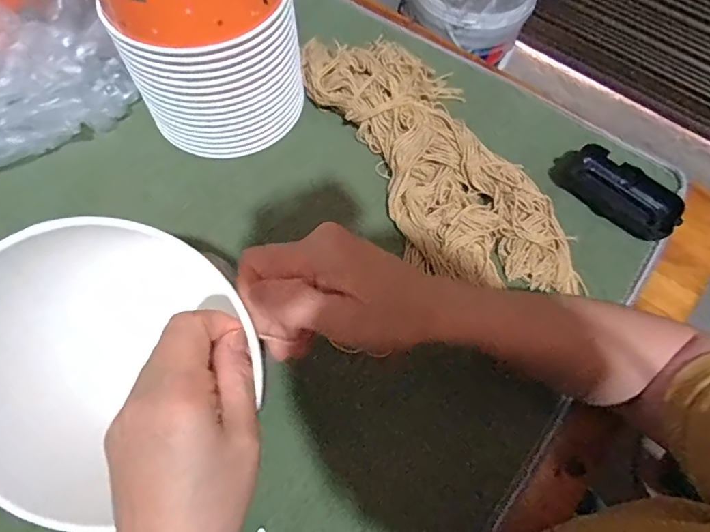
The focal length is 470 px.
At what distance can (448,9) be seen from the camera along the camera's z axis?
1.117 m

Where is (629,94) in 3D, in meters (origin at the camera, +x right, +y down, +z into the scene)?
(0.871, -0.544, 1.480)

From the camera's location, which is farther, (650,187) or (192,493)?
(650,187)

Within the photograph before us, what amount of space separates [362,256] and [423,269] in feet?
0.561

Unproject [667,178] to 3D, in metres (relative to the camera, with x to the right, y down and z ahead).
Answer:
(0.322, -0.091, 0.482)

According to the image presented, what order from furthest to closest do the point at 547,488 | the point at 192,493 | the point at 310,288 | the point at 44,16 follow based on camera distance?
the point at 44,16 > the point at 547,488 > the point at 310,288 > the point at 192,493

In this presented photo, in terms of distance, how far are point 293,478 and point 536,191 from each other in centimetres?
32.8

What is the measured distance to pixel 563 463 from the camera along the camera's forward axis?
370 mm

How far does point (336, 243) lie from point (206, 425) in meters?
0.115

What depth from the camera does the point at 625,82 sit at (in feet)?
4.822

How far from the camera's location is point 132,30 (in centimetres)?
37.0

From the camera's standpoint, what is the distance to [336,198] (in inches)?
18.34

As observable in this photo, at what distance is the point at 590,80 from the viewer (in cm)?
148.6

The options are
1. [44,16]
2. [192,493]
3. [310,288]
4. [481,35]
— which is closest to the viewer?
[192,493]

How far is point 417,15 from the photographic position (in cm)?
118.5

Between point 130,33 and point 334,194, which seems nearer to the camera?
point 130,33

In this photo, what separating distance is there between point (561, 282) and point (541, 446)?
14.3cm

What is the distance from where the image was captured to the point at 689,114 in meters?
1.400

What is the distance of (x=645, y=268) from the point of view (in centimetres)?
44.5

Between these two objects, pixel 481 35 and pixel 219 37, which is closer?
pixel 219 37

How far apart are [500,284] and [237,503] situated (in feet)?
0.977

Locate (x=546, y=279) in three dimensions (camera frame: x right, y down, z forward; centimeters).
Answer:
(17.3, 1.2, 42.1)

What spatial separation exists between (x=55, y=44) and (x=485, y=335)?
459 mm
